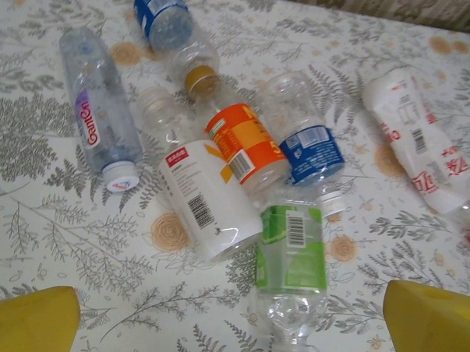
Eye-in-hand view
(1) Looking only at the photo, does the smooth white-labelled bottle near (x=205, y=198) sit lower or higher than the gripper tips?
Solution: Higher.
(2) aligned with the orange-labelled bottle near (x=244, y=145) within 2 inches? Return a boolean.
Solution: True
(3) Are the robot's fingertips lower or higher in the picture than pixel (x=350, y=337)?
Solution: Higher.
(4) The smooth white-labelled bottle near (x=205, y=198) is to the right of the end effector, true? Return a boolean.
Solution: False
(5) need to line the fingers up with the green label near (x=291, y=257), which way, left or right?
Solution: Right.
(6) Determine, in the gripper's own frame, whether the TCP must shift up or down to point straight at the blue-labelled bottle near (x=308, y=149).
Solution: Down.
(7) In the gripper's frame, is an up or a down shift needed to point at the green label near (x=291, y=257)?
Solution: Down.
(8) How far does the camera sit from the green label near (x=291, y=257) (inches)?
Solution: 10.3 inches.
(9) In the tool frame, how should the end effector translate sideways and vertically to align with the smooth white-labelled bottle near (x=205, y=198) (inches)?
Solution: 0.7 inches left and 2.0 inches down.
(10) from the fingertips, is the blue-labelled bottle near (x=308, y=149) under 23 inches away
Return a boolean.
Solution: True
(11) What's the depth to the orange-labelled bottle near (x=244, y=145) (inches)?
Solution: 11.6 inches.
